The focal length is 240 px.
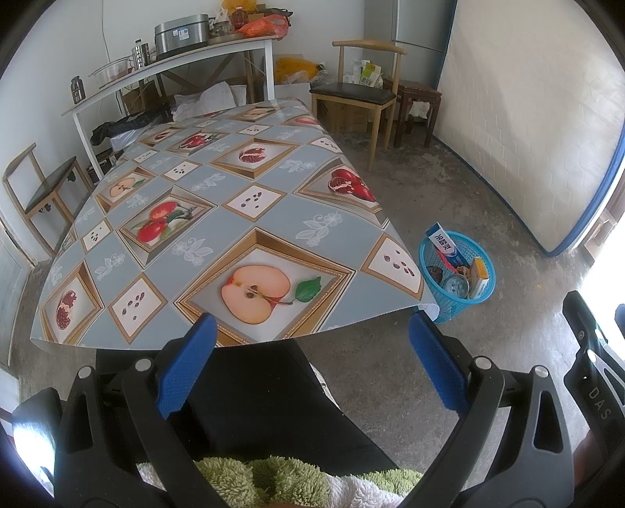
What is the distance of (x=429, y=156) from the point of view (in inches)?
55.77

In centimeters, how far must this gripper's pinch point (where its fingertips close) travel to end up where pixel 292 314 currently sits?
8.8

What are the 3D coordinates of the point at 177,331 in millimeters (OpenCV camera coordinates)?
(-131, 79, 196)

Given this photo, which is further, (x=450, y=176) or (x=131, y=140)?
(x=450, y=176)

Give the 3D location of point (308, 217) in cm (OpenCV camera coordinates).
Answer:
(-0.7, -3.9, 29.5)

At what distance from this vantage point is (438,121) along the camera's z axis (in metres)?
1.545

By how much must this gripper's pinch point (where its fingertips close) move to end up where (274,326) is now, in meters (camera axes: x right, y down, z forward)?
(-0.035, 0.034, 0.075)

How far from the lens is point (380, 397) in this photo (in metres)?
0.547

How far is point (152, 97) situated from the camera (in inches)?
54.01

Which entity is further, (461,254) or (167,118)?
(167,118)

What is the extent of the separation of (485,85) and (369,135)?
965 millimetres

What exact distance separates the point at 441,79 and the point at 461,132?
519 millimetres

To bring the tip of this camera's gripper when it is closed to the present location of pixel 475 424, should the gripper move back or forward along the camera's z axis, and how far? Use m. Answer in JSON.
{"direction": "back", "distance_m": 0.092}

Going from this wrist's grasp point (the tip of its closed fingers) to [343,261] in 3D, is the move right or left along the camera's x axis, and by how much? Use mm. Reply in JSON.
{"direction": "right", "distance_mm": 31}

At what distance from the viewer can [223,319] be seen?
0.680 ft

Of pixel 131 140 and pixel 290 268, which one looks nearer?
pixel 290 268

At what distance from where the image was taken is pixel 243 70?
168.1 cm

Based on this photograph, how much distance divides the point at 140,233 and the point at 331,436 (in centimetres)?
35.7

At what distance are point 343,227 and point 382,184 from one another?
3.278 ft

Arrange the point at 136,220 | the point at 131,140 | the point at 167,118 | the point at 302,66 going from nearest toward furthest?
the point at 136,220, the point at 131,140, the point at 167,118, the point at 302,66

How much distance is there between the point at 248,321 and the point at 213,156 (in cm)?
36.1

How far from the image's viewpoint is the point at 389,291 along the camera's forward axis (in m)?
0.217

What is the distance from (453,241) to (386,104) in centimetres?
80.7

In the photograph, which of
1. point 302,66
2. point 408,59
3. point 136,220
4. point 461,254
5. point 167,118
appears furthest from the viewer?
point 302,66

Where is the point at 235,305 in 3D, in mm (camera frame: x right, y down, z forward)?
(-75, 54, 217)

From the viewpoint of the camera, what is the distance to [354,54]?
5.787 ft

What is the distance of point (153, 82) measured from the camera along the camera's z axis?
136.6cm
